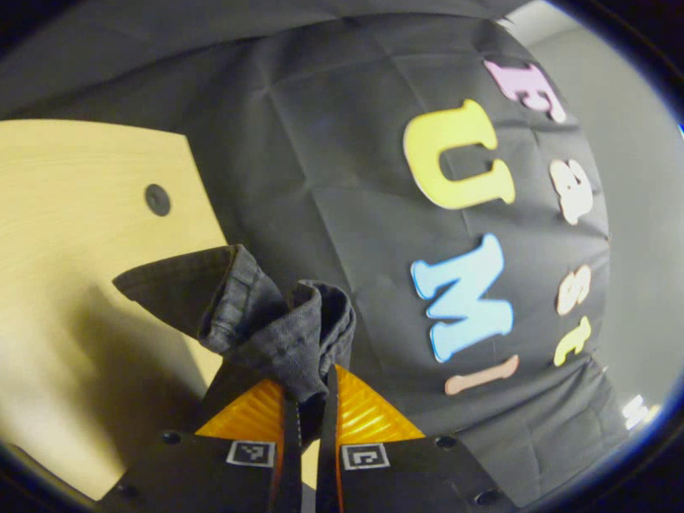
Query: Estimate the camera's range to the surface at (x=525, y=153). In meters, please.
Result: Roughly 0.695 m.
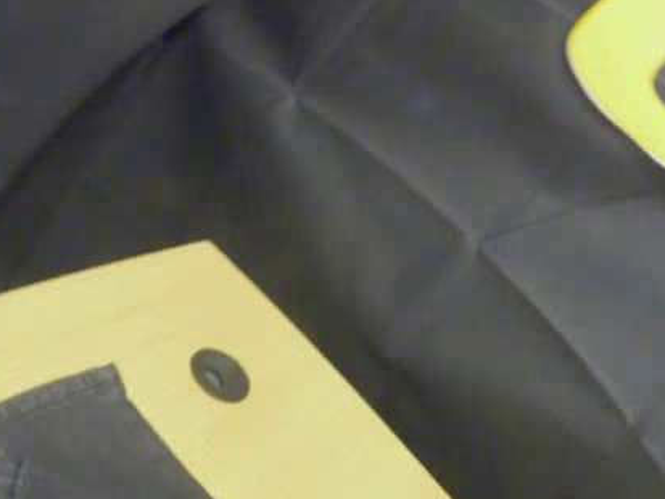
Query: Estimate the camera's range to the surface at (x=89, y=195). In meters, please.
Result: Roughly 1.107 m.
